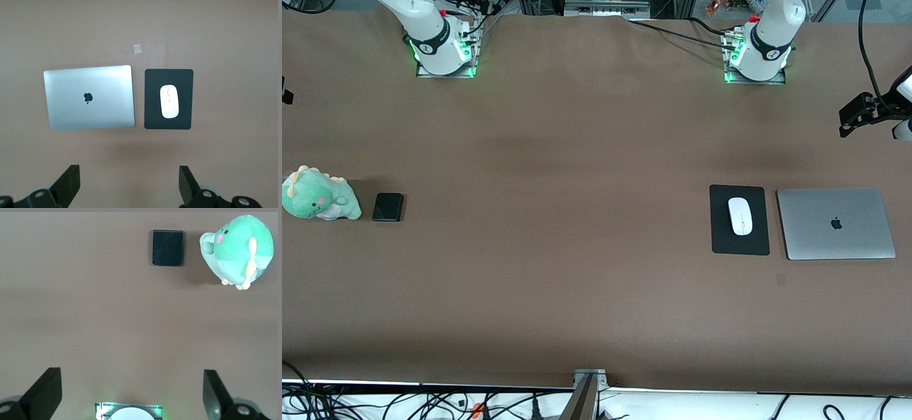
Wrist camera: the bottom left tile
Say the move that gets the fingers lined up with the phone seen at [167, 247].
0.057 m to the right, 0.105 m up

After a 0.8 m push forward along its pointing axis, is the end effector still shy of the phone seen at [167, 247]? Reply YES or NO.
NO

